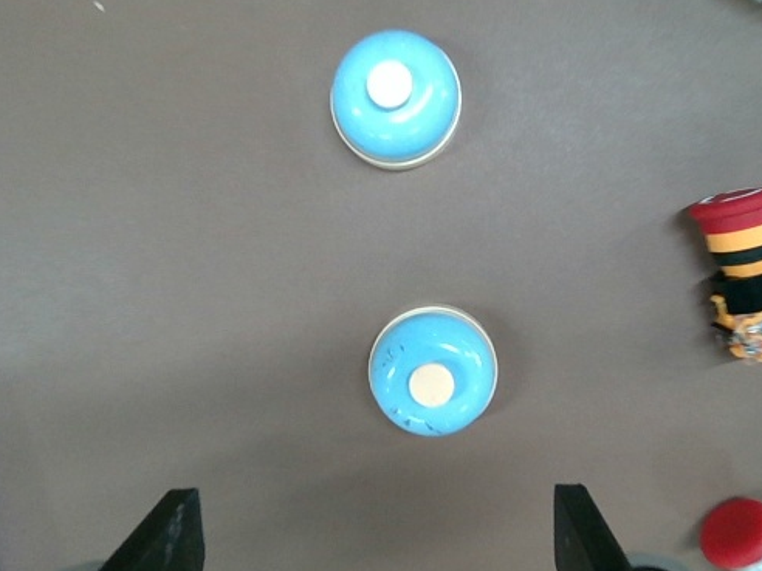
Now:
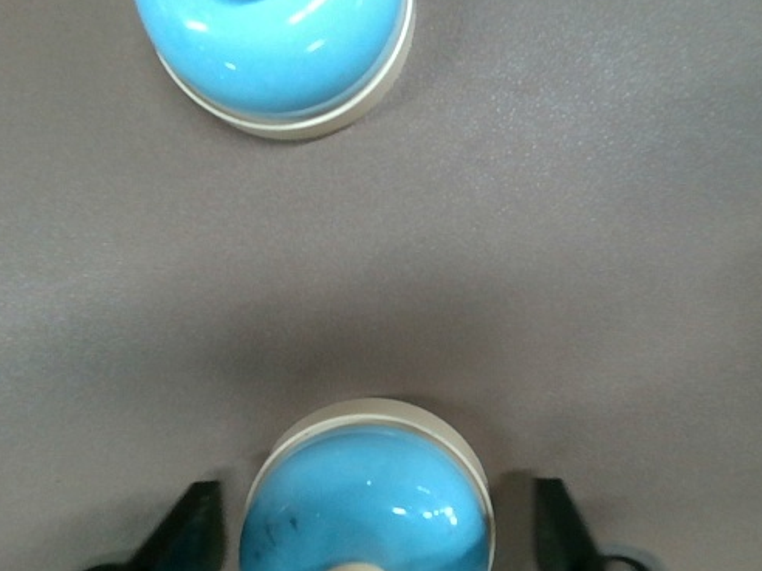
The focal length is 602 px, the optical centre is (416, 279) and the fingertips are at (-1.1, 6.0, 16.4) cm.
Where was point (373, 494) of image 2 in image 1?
[439, 339]
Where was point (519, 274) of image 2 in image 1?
[512, 240]
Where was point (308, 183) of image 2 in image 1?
[405, 191]
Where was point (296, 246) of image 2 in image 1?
[398, 223]
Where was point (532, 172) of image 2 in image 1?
[519, 187]
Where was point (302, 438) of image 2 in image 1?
[405, 316]
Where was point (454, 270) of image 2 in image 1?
[479, 237]
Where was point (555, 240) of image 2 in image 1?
[531, 223]
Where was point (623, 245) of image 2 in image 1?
[566, 226]
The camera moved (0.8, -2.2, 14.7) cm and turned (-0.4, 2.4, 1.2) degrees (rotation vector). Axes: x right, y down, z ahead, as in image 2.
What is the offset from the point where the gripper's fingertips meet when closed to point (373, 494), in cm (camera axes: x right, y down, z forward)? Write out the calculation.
Match in image 1: (439, 339)
Lens distortion: small
With the camera's turn undone = (439, 339) rotated by (0.4, -2.4, -1.2) degrees = (415, 334)
Parallax in y = 334 − 494 = -160 px
Pixels from centre = 334 − 279 = 55 px
Depth = (focal length × move down − pixels from centre × move ahead) ÷ parallax = (602 × (-2.2) − 55 × 14.7) ÷ (-160) = (-1324.4 − 808.5) ÷ (-160) = -2132.9 ÷ (-160) = 13.3 cm
Right of the camera = (x − centre x) × depth ÷ focal length = (373 − 416) × 13.3 ÷ 602 = -0.9 cm
Down from the camera = (y − centre y) × depth ÷ focal length = (494 − 279) × 13.3 ÷ 602 = 4.8 cm
Offset = (right, down, depth) − fingertips = (-0.9, 4.8, 13.3) − (-1.1, 6.0, 16.4) = (0.2, -1.2, -3.1) cm
Between the fingers? maybe
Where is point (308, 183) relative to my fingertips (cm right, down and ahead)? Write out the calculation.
Match in image 1: (405, 191)
Lens distortion: small
With the camera's turn undone = (405, 191) rotated by (0.4, -2.4, -1.2) degrees = (378, 187)
Parallax in x = 378 − 308 = 70 px
Pixels from centre = 378 − 416 = -38 px
Depth = (focal length × move right − pixels from centre × move ahead) ÷ parallax = (602 × 0.8 − (-38) × 14.7) ÷ 70 = (481.6 − (-558.6)) ÷ 70 = 1040.2 ÷ 70 = 14.9 cm
Right of the camera = (x − centre x) × depth ÷ focal length = (308 − 416) × 14.9 ÷ 602 = -2.7 cm
Down from the camera = (y − centre y) × depth ÷ focal length = (183 − 279) × 14.9 ÷ 602 = -2.4 cm
Offset = (right, down, depth) − fingertips = (-2.7, -2.4, 14.9) − (-1.1, 6.0, 16.4) = (-1.6, -8.4, -1.5) cm
Between the fingers? no
